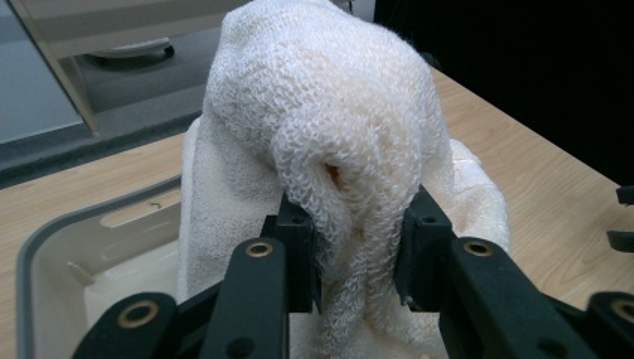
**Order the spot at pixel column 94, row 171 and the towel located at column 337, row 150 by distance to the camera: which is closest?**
The towel located at column 337, row 150

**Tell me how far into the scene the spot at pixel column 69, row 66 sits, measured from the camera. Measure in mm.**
1328 mm

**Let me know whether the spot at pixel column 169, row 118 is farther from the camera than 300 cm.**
No

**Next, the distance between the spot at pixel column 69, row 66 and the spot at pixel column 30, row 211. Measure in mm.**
1250 mm

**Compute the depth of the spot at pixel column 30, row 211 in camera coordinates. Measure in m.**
0.399 m

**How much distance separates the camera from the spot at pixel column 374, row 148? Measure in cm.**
8.0 cm

